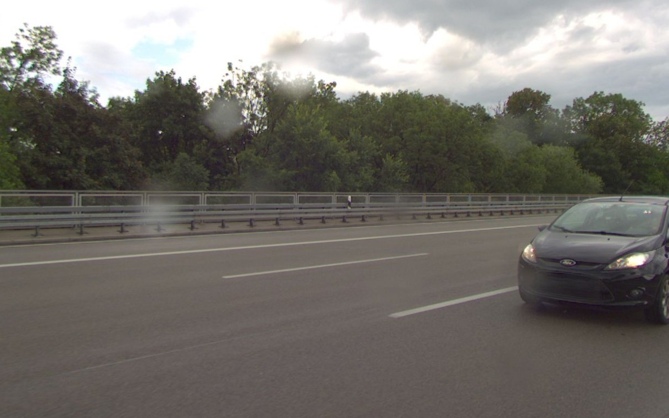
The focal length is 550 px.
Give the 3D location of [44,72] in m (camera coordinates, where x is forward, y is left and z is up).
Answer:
(32.89, 18.43, 8.34)

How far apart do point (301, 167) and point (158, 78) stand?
23.8 m

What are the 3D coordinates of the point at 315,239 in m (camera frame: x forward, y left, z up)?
(16.49, 0.59, -0.89)

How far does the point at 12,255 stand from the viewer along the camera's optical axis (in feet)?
37.7

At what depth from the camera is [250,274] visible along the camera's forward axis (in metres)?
9.41

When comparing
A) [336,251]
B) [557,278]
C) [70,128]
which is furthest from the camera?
[70,128]

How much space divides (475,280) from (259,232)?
10.9m

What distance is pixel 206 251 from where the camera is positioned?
42.3ft

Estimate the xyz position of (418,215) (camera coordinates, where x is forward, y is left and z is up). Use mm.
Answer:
(28864, -4286, -299)

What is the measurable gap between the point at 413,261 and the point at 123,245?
748cm

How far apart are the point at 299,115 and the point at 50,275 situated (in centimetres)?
2326

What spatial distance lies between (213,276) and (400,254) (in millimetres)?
5185

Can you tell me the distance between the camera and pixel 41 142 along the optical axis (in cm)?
2674

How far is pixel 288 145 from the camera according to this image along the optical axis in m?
32.9

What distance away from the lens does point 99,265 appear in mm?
10284

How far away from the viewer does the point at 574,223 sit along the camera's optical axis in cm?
770

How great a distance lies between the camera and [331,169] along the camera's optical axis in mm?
30499

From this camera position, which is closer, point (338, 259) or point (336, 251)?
point (338, 259)

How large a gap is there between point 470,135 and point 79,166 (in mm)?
25795

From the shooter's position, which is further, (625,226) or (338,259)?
(338,259)

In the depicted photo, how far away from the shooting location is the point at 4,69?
1208 inches

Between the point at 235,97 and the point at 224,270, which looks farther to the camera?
the point at 235,97

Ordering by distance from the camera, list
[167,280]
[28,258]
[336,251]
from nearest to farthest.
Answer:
1. [167,280]
2. [28,258]
3. [336,251]
